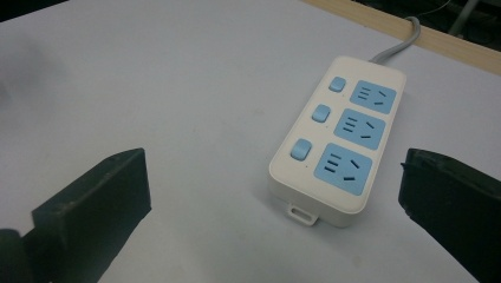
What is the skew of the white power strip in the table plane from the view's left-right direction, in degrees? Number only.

60

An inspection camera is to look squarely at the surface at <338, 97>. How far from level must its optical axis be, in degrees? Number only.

89

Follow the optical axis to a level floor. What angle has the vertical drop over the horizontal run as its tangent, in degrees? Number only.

53

